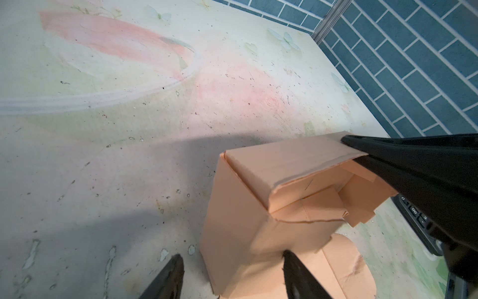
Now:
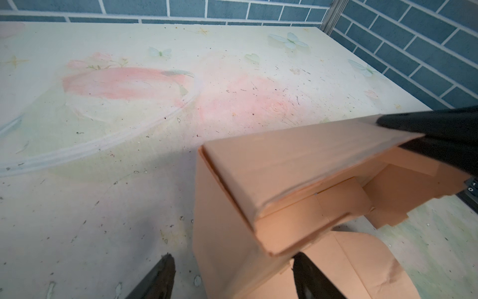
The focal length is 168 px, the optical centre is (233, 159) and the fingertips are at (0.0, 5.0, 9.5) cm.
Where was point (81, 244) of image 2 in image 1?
[69, 204]
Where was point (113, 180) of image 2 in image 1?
[105, 143]
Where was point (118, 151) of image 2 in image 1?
[111, 113]
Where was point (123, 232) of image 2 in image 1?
[117, 197]
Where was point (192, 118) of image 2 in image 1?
[191, 94]
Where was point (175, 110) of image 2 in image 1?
[174, 82]
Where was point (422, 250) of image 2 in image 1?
[366, 240]
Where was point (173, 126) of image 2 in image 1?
[172, 99]
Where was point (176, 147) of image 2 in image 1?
[174, 121]
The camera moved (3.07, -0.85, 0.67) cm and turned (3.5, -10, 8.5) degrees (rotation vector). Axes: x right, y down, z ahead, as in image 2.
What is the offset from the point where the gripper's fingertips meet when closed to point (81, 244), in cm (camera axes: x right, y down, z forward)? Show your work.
Same point in image 1: (69, 204)
Lens distortion: small
Corrected for the turn = (69, 204) rotated by (-3.5, 10, -8.5) degrees = (123, 228)
Disparity in x = 123 - 81 = 42 px
Pixels from centre = 123 - 233 = -110 px
Depth = (focal length * move right - pixels from centre * move ahead) / disparity = (168 * 3.07 - (-110) * 0.67) / 42 = (515.76 - (-73.7)) / 42 = 589.46 / 42 = 14.0 cm
Right of the camera ≈ -12.8 cm
Down from the camera ≈ 6.6 cm
From the fingertips = (right, down, depth) - fingertips = (-12.8, 6.6, 14.0) - (0.0, 5.0, 9.5) = (-12.8, 1.6, 4.5) cm
Is that point where the fingertips would close? no
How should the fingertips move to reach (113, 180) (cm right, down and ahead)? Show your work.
Same point in image 1: (105, 143)
Lens distortion: small
Corrected for the turn = (105, 143) rotated by (-3.5, 10, -8.5) degrees = (146, 169)
Disparity in x = 146 - 113 = 33 px
Pixels from centre = 146 - 233 = -87 px
Depth = (focal length * move right - pixels from centre * move ahead) / disparity = (168 * 3.07 - (-87) * 0.67) / 33 = (515.76 - (-58.29)) / 33 = 574.05 / 33 = 17.4 cm
Right of the camera ≈ -12.5 cm
Down from the camera ≈ 2.0 cm
From the fingertips = (right, down, depth) - fingertips = (-12.5, 2.0, 17.4) - (0.0, 5.0, 9.5) = (-12.5, -3.0, 7.9) cm
Is that point where the fingertips would close? no
